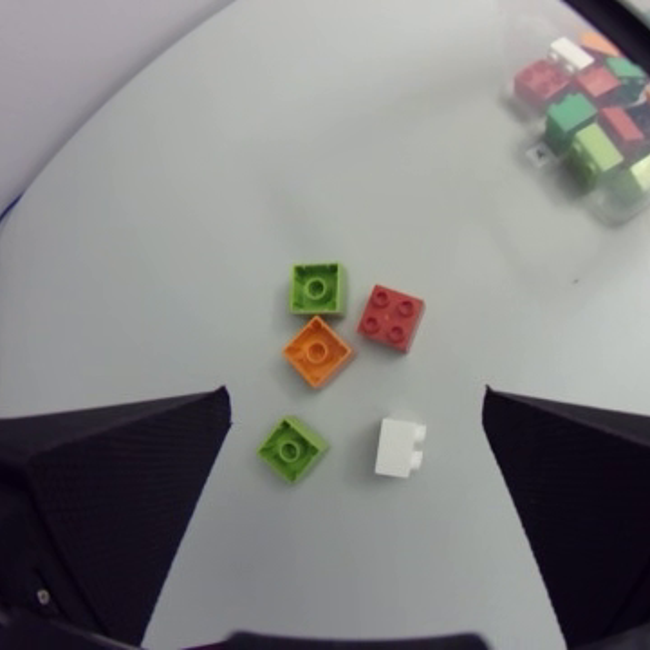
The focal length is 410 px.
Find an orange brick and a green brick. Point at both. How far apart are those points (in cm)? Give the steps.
Orange brick: pixel (318, 352), depth: about 25.2 cm
Green brick: pixel (594, 156), depth: about 21.6 cm
Difference in the image plane: about 21.3 cm
Depth difference = 25.2 - 21.6 = 3.6 cm
Distance = sqrt(difference in the image plane^2 + depth difference^2) = sqrt(21.3^2 + 3.6^2) = 21.6 cm
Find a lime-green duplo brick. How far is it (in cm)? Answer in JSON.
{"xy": [293, 448], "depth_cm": 24.7}
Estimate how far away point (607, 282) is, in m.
0.232
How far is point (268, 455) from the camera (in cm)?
24.0
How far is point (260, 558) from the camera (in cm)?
24.4
